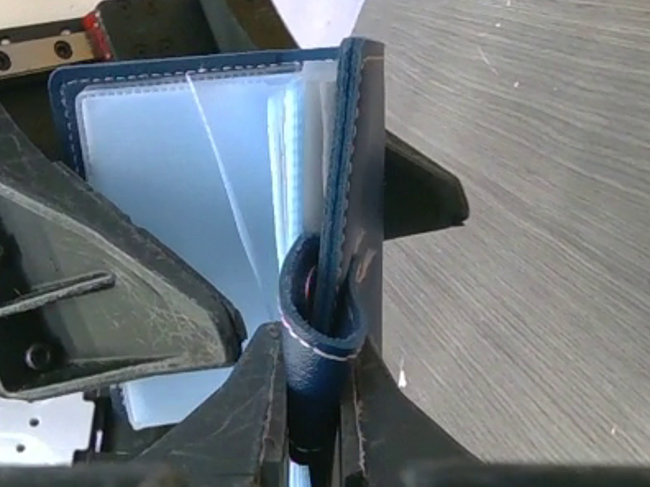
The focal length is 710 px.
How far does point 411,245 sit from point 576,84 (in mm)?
152

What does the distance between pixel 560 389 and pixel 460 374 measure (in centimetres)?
7.6

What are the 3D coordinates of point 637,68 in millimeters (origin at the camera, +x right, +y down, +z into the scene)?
(145, -81, 327)

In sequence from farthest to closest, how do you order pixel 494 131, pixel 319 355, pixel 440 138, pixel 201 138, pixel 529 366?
pixel 440 138, pixel 494 131, pixel 529 366, pixel 201 138, pixel 319 355

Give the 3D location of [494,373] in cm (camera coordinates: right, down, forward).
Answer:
(8.7, 6.7, 36.1)

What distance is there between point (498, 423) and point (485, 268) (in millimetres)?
88

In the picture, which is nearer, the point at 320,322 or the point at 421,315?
the point at 320,322

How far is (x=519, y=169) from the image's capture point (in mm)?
388

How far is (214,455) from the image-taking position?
7.9cm

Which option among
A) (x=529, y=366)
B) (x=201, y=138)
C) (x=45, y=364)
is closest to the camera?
(x=201, y=138)

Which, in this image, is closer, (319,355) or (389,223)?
(319,355)

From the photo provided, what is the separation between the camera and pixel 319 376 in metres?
0.107

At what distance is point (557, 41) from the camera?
38.8 cm

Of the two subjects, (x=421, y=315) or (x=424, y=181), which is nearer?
(x=424, y=181)

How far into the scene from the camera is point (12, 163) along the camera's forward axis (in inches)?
6.43

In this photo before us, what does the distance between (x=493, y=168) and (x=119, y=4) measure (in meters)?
0.246

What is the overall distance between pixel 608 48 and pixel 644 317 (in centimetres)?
14.1

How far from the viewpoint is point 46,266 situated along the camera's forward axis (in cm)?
17.4

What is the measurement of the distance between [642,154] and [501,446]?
0.151 m

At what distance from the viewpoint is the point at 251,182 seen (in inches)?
6.14

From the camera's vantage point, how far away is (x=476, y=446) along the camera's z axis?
35.7 centimetres

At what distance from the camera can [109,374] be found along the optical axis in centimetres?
16.5

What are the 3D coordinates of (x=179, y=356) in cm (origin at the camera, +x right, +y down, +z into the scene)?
(-3.1, 2.4, 15.3)
